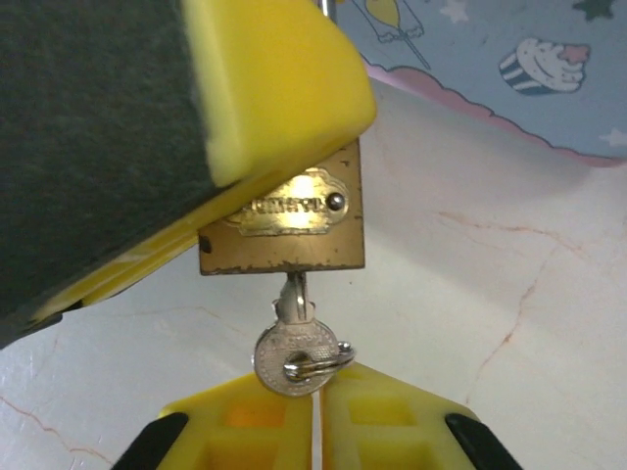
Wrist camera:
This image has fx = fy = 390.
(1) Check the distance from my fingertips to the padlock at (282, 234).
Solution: Approximately 4.5 centimeters
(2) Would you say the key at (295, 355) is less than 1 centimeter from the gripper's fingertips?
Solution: No
